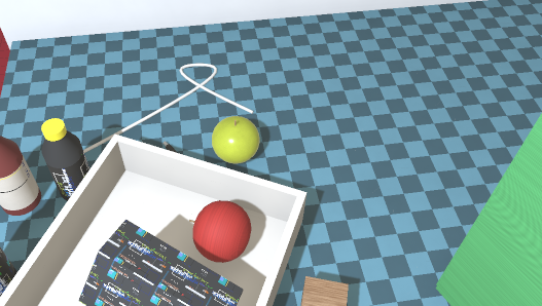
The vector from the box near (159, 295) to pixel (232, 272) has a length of 17 centimeters.
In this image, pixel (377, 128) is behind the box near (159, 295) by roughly 33 centimeters.
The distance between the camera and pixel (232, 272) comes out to 75 centimeters.
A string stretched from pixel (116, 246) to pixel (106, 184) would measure 21 centimeters.
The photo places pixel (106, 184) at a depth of 80 centimeters.
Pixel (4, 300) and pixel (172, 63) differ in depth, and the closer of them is pixel (4, 300).
